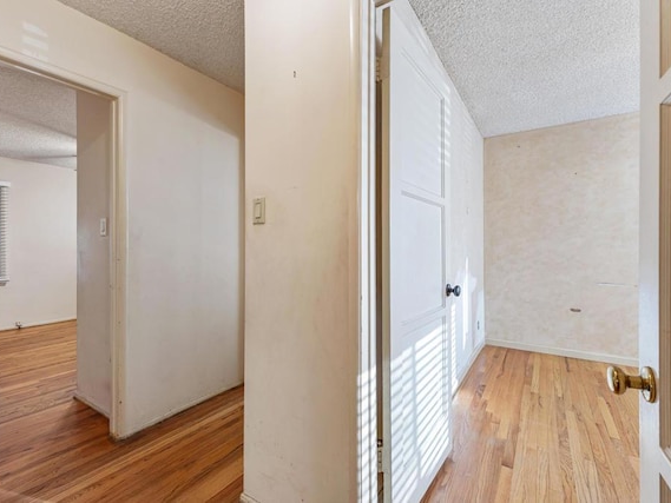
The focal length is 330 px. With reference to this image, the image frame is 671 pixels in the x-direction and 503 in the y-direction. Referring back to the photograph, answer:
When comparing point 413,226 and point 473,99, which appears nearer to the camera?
point 413,226

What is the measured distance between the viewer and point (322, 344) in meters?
1.23

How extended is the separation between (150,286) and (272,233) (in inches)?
49.7

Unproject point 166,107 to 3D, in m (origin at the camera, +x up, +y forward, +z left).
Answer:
(0.98, 2.23, 1.15)

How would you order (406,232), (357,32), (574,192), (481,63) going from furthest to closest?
(574,192)
(481,63)
(406,232)
(357,32)

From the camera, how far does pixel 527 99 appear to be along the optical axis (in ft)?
9.92

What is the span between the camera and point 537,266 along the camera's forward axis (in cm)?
380

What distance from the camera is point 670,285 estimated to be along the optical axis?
0.59 m

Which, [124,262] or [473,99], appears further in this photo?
[473,99]

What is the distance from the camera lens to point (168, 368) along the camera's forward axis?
87.7 inches

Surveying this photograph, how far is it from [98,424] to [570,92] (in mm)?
4370

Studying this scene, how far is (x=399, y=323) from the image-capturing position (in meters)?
1.34

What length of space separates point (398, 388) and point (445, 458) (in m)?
0.87

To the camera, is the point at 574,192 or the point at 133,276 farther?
the point at 574,192

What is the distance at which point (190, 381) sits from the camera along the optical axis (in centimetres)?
238

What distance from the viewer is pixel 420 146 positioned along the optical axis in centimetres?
156

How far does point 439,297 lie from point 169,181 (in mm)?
1893

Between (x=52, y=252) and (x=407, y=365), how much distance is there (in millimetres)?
5804

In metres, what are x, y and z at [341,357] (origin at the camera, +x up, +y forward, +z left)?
(-0.37, 1.17, -0.02)

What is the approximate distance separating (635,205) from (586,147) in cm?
73

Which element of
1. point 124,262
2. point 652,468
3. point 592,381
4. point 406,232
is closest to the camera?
point 652,468

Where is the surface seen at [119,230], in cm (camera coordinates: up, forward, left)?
(13, 199, 132)

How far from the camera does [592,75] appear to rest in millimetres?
2622
